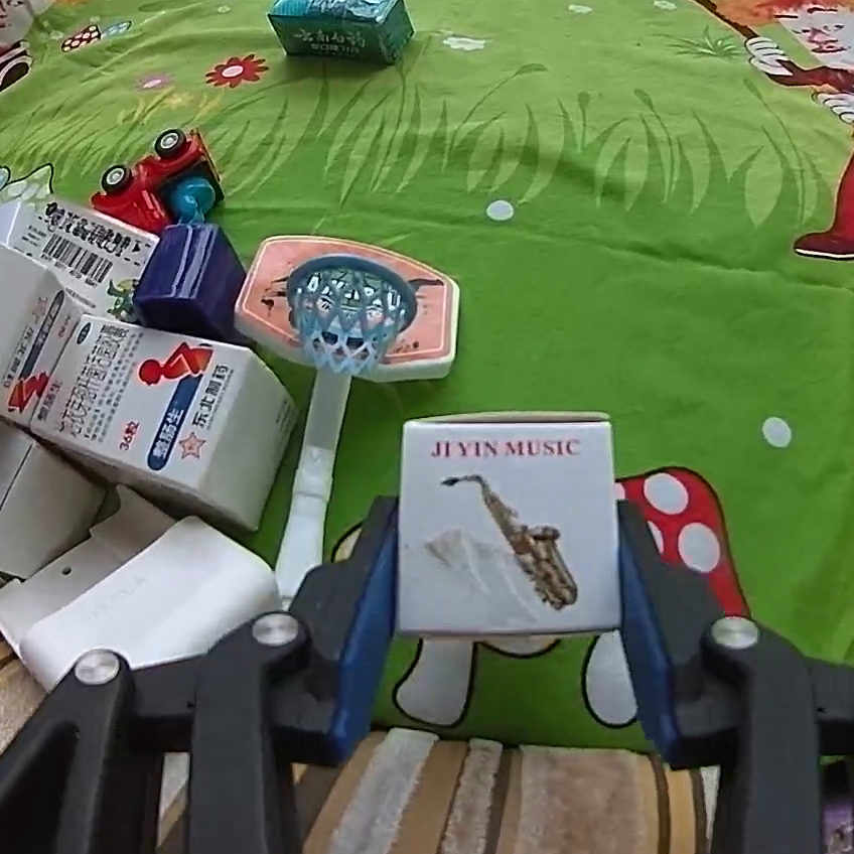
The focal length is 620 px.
Would light from a torch held at the saxophone have to travel left or right across the picture to reach the green tissue pack?
1) left 2) right
Answer: 1
If the green tissue pack were mistakenly moved to exactly where the saxophone is, would it shift to the right or left?
1) right 2) left
Answer: 1
In a top-to-bottom list of what's in the photo, would the saxophone be placed after the green tissue pack?
1) yes 2) no
Answer: 1
If the arm drove the camera straight at either of the saxophone or the green tissue pack at the same speed, which would leave less time to stop before impact?
1) the saxophone 2) the green tissue pack
Answer: 1
With a dark bar growing down from the image's top, would the green tissue pack stay uncovered longer than the saxophone?
1) yes 2) no
Answer: 2
